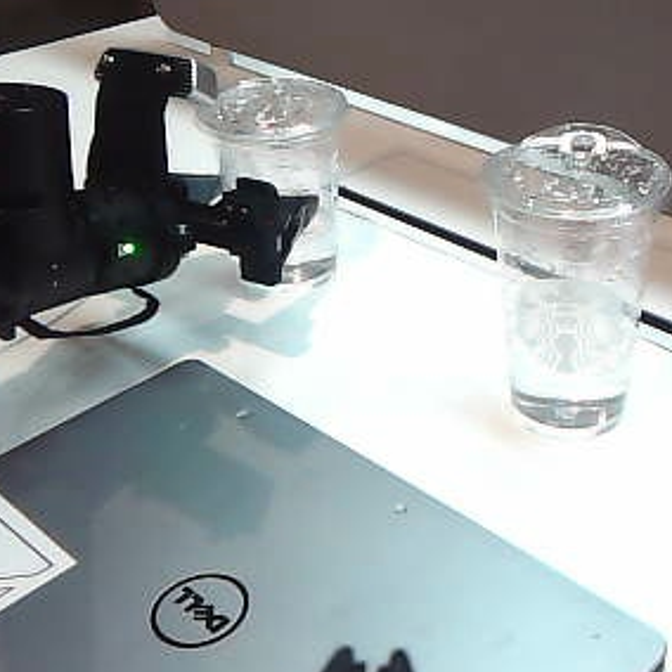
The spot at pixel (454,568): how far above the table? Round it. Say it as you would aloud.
Two centimetres
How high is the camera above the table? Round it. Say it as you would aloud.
Thirty-six centimetres
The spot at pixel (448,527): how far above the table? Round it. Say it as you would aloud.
Two centimetres
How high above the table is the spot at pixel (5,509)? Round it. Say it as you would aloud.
Two centimetres
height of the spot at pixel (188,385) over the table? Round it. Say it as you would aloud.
Two centimetres
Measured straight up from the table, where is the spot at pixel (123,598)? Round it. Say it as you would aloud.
Two centimetres
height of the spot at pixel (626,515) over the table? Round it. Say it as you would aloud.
Zero centimetres
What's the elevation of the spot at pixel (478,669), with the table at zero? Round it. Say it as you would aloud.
Two centimetres
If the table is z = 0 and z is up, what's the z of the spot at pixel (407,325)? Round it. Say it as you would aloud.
Zero centimetres
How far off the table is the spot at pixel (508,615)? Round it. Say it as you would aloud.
Two centimetres
